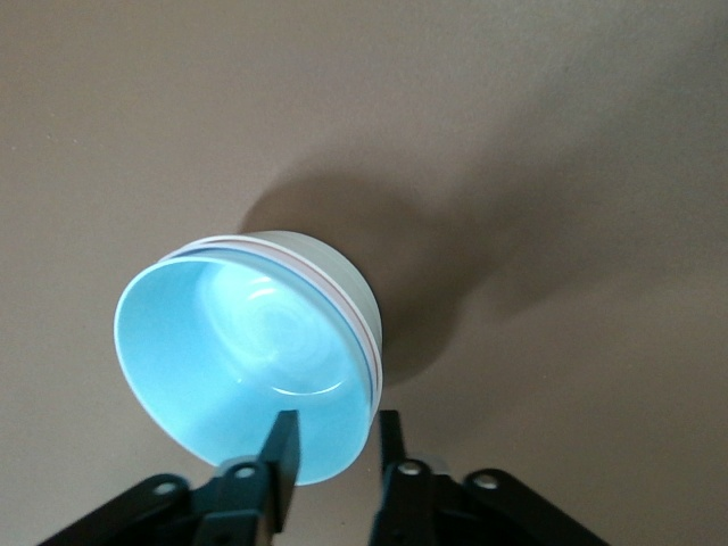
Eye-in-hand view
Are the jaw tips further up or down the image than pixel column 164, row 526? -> Up.
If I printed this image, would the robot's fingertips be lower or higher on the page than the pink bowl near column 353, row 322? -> Lower.
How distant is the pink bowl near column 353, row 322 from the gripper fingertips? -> About 0.045 m.
